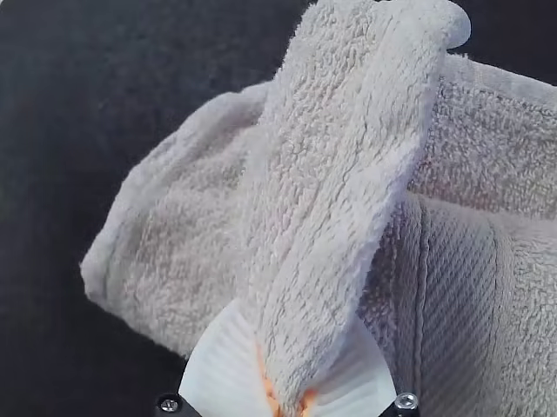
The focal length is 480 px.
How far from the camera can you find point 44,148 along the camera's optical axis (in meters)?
0.26

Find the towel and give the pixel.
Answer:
[338,174]

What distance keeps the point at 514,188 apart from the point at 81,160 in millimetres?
221

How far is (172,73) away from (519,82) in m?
0.18

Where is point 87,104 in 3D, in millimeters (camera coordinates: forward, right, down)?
(259, -119, -69)

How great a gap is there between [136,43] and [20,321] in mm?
180

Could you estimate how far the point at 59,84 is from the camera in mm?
276

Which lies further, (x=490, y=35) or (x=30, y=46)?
(x=30, y=46)

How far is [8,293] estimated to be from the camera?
0.778ft

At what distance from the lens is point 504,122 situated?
177mm

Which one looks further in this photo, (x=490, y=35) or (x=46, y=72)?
(x=46, y=72)

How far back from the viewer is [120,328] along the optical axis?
0.681ft

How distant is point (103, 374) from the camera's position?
0.20 metres

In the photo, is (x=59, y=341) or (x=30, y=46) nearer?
(x=59, y=341)

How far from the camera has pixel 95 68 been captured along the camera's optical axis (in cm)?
26.8

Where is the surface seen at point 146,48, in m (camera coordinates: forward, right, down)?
(0.258, -0.082, -0.102)

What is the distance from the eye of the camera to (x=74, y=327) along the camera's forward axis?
215 millimetres

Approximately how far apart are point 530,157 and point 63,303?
0.23 m
